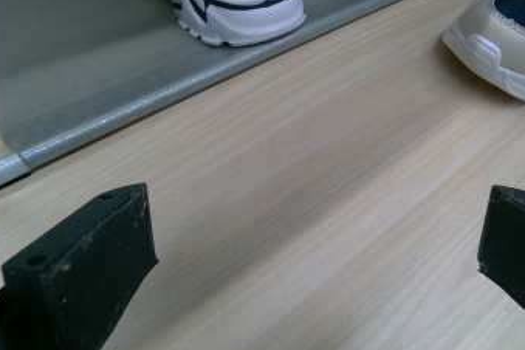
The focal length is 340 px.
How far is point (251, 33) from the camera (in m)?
0.211
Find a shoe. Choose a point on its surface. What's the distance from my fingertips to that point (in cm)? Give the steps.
Where the fingertips would meet: at (313, 200), depth ≈ 11.4 cm
Shoe: at (237, 19), depth ≈ 20.6 cm
Ahead = object depth − fingertip depth = 20.6 − 11.4 = 9.2 cm
Right of the fingertips ≈ -3.9 cm
Down from the fingertips ≈ -10.5 cm
Straight-line distance = √(ahead² + right² + down²) = √(9.2² + (-3.9)² + (-10.5)²) = 14.5 cm
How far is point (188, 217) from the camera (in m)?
0.162
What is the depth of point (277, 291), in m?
0.148
